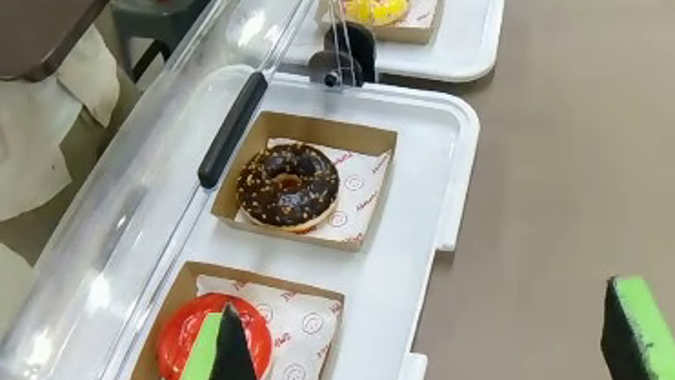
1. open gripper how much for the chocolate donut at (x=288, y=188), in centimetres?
I'd say 9 centimetres.
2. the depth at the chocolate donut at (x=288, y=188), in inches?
23 inches.
